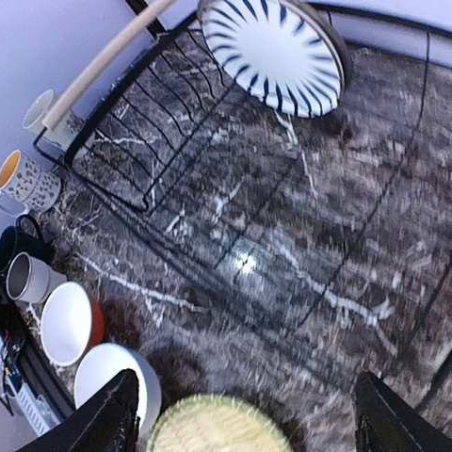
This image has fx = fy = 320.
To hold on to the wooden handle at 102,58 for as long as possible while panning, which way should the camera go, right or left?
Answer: left
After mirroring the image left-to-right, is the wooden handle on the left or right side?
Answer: right
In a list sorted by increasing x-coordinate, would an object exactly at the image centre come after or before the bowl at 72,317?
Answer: after
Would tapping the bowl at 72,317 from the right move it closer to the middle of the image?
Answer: no
